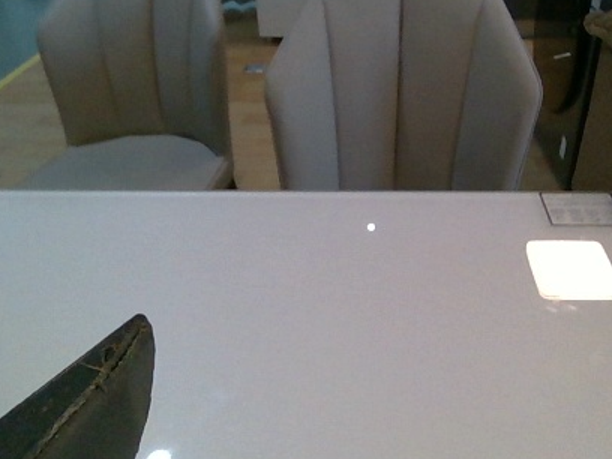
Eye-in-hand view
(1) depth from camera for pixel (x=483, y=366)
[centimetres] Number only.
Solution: 56.2
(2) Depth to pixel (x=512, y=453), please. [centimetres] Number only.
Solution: 48.6
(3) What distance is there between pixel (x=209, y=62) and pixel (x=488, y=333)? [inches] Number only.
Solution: 37.1
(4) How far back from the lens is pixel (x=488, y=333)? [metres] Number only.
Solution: 0.595
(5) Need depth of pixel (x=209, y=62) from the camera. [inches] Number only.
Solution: 51.6
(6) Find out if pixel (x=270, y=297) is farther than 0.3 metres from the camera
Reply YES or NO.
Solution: YES
